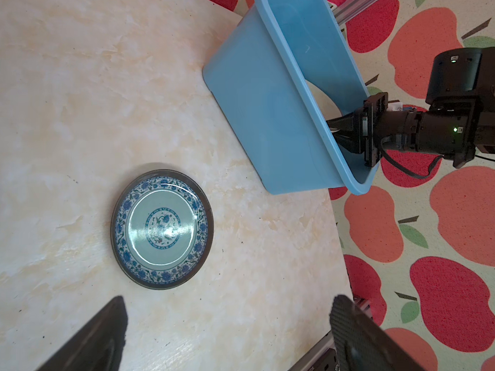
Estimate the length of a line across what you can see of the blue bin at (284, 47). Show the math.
Actual span ≈ 27.9 cm
Opposite edges: (250, 8), (332, 187)
Span in the image = sqrt((332 - 250)^2 + (187 - 8)^2) = 197 px
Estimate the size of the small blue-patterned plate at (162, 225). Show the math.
Actual span ≈ 14.6 cm
Opposite edges: (111, 229), (213, 229)
Span in the image = 213 - 111 = 102 px
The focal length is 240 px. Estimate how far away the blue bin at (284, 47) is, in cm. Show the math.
Distance from the camera = focal length * actual span / span in the image = 240 * 27.9 / 197 = 34.0 cm
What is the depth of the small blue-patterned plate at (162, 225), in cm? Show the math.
Distance from the camera = focal length * actual span / span in the image = 240 * 14.6 / 102 = 34.4 cm
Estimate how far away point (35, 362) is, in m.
0.238
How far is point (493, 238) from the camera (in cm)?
47.9
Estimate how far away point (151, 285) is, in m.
0.307
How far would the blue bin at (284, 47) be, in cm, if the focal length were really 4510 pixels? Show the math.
Distance from the camera = focal length * actual span / span in the image = 4510 * 27.9 / 197 = 638.7 cm
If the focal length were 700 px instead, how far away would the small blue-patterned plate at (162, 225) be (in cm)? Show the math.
Distance from the camera = focal length * actual span / span in the image = 700 * 14.6 / 102 = 100.2 cm
